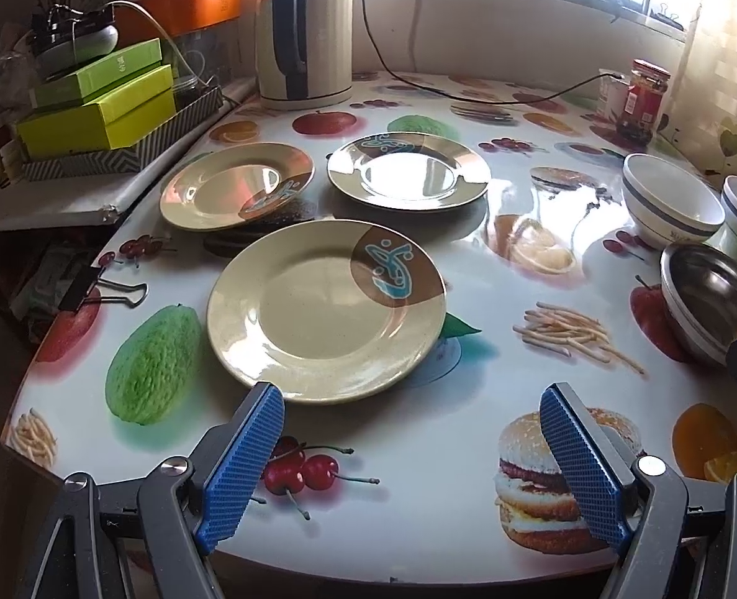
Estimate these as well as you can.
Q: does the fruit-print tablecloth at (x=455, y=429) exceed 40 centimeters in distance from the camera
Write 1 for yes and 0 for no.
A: 0
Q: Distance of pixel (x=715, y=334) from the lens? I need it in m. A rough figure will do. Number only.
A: 0.21
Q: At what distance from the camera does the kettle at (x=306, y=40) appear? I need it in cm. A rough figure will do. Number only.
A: 42
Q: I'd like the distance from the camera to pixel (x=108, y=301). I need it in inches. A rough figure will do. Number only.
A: 10
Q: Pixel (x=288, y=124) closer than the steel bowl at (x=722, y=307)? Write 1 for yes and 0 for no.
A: 0
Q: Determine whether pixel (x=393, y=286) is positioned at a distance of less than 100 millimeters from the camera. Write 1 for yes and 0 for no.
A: 0
